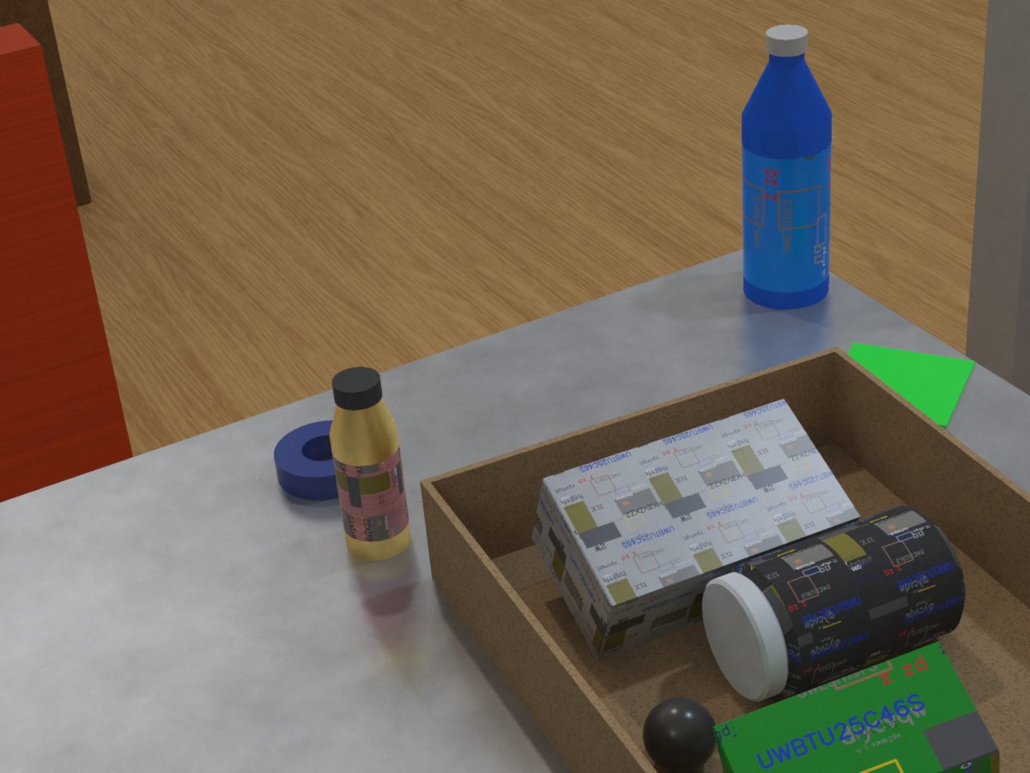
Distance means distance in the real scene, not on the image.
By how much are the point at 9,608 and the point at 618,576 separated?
1.317 ft

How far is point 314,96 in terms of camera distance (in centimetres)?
424.4

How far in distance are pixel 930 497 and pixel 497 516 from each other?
10.69 inches

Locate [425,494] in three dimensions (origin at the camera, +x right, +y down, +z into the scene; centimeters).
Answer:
(-5.4, 6.5, 109.8)

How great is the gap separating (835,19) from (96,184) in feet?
5.964

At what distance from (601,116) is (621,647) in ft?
10.040

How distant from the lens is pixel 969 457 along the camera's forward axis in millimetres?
1080

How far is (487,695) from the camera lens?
1.043 meters

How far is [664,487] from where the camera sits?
3.470ft

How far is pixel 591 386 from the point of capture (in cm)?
132.0

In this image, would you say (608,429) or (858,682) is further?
(608,429)

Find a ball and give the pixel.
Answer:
(679,734)

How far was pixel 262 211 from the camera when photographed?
3.736 m

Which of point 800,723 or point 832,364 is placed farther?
point 832,364

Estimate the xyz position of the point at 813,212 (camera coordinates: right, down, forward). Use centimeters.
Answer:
(22.3, -13.0, 135.5)

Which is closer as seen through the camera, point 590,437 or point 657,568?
point 657,568

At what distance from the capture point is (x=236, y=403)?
3100 mm

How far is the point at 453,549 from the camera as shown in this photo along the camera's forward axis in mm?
1075
